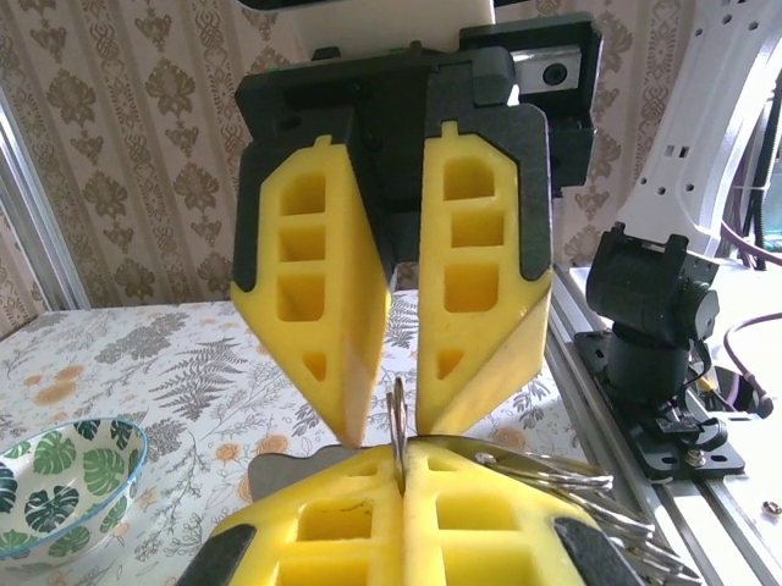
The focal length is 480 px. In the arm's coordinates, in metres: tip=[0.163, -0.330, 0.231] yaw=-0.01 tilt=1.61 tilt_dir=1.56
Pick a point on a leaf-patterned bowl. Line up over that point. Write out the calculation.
Leaf-patterned bowl: at (69, 479)
Spot straight below the gripper: (404, 467)
Offset right in the image ≈ -0.285 m
Offset up in the image ≈ 0.208 m (measured in the arm's xy plane; from this camera angle, the point appears below the landing spot)
Image right, in the arm's axes = (cos(yaw), sin(yaw)) = (cos(-0.01), sin(-0.01)) = (1.000, -0.010)
Image up, in the arm's axes = (-sin(yaw), cos(yaw)) = (0.010, 1.000)
Move = offset right × image right + offset up × image up = -0.285 × (1.000, -0.010) + 0.208 × (0.010, 1.000) = (-0.283, 0.211) m
Goal = tip + move = (0.163, -0.330) + (-0.283, 0.211) = (-0.120, -0.119) m
Distance to move = √((-0.283)² + 0.211²) = 0.353 m
Lined up before moving (within 0.02 m)? 0.353 ≥ 0.02, so no
